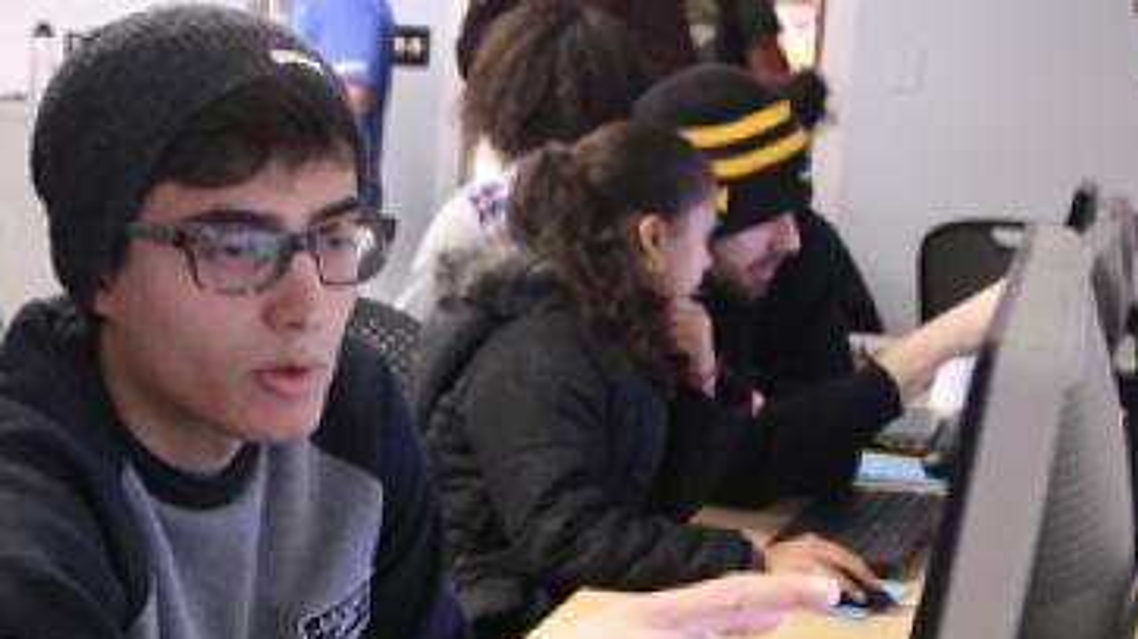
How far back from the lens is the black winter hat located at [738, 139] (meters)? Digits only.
3.66
